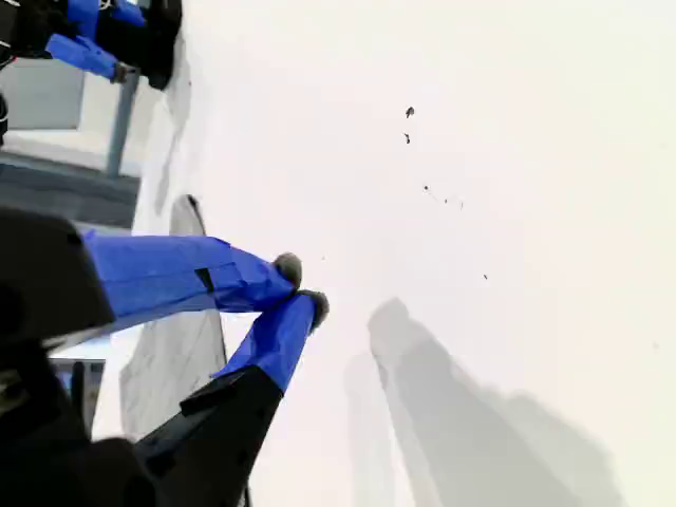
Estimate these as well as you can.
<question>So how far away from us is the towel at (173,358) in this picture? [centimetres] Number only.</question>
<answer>37.4</answer>
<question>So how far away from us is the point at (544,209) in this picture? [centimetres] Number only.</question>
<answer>10.9</answer>
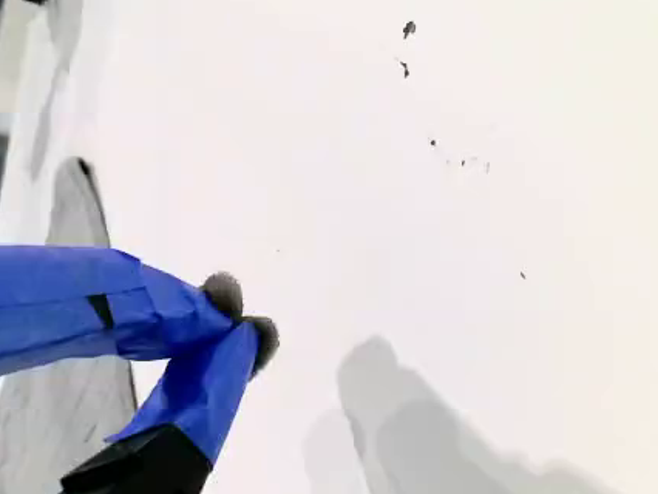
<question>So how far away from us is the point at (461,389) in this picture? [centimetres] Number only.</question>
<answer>12.9</answer>
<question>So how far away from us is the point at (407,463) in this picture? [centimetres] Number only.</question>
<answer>13.9</answer>
